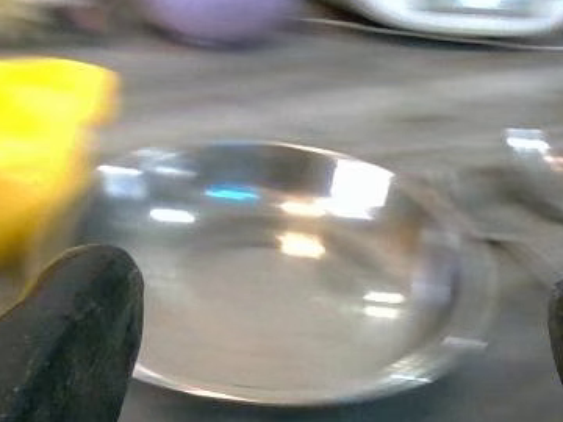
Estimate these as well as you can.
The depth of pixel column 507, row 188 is 36cm.
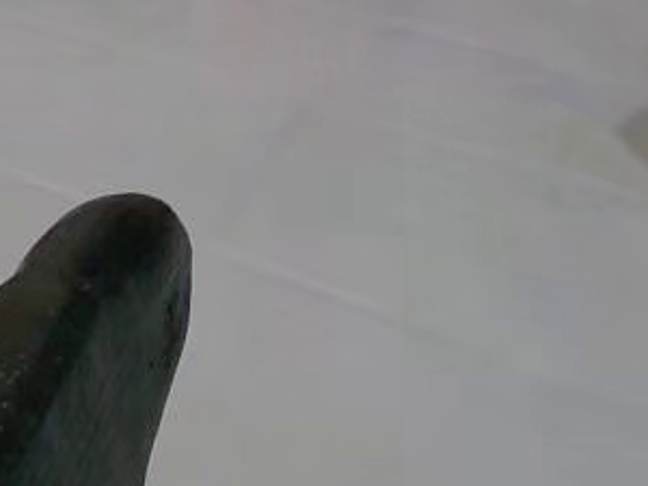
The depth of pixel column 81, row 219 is 9cm.
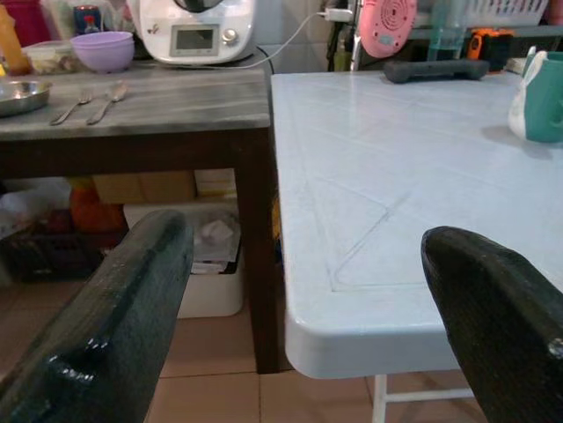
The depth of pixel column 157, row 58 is 86cm.
